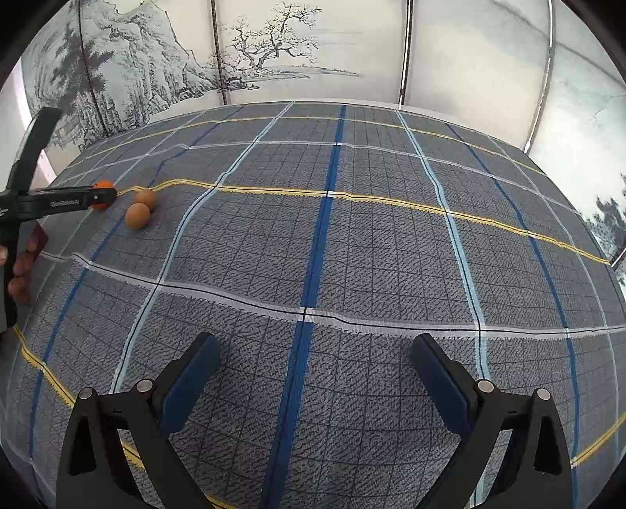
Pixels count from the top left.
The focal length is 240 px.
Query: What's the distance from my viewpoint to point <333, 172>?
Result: 21.8 centimetres
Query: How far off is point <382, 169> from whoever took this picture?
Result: 22.4 centimetres
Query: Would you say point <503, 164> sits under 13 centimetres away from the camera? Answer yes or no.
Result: no
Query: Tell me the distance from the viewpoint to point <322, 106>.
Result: 38.2 centimetres
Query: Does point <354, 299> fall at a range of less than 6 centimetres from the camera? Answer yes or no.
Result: no
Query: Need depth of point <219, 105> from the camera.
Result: 55.4 centimetres
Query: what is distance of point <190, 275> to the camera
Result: 14.5 centimetres
